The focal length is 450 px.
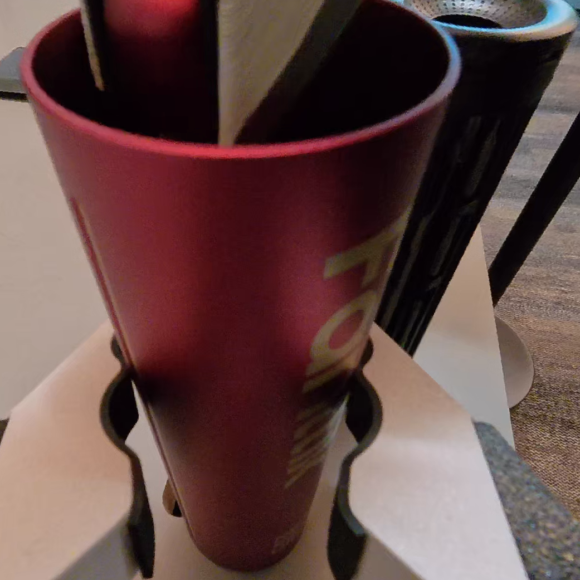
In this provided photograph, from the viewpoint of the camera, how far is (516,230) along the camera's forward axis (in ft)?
2.866

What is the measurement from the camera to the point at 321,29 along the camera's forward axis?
6.2cm

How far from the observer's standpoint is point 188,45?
65 mm

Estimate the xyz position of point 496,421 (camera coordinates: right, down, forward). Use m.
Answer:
(0.115, 0.077, 0.257)

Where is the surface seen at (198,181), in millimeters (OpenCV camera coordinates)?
(-11, -11, 52)

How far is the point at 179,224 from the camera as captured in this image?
5.6 centimetres

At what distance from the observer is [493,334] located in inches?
12.02

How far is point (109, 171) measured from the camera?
54mm

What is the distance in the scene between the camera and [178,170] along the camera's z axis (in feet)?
0.168

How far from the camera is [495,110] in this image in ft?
0.480

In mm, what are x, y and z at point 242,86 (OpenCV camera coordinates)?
(-7, -26, 64)

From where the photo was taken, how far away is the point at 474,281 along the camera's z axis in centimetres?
34.0
